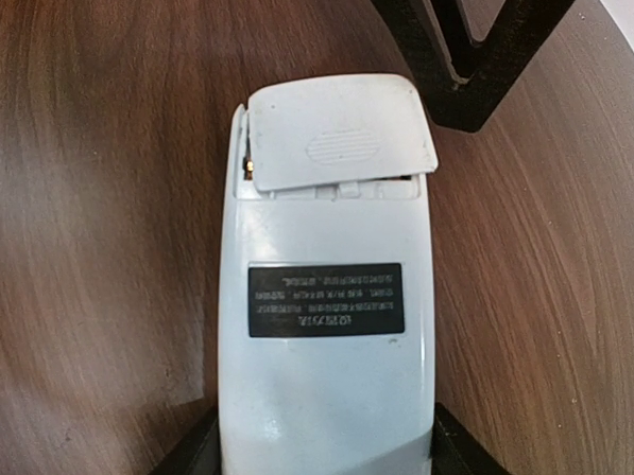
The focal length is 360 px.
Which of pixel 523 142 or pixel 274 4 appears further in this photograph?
pixel 523 142

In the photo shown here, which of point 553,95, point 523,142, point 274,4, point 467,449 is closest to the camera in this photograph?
point 467,449

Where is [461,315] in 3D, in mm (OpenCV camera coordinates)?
(55, 30, 129)

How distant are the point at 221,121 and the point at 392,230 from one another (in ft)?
0.23

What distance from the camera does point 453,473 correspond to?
0.07m

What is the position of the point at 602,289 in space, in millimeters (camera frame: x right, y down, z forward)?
(168, 32, 164)

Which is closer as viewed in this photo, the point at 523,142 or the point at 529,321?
the point at 529,321

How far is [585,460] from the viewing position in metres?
0.14

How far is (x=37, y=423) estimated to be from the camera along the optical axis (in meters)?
0.08

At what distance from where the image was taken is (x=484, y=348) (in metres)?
0.13

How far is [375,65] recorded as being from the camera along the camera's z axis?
0.14 metres

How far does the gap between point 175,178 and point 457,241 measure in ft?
0.35

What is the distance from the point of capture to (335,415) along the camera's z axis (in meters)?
0.08

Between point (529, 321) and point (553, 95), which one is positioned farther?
point (553, 95)

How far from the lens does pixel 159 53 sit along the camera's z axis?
4.58 inches

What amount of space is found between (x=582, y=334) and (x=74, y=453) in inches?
8.92

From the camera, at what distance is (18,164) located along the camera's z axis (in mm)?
92

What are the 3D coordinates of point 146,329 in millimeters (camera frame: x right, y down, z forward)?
(-50, 27, 96)

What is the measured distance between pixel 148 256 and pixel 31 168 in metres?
0.05

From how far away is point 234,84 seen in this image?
4.81 inches

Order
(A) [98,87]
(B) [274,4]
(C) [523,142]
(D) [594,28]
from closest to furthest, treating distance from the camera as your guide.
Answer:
(A) [98,87] → (B) [274,4] → (C) [523,142] → (D) [594,28]

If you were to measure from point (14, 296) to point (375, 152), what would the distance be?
0.12 m

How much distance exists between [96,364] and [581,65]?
375 millimetres
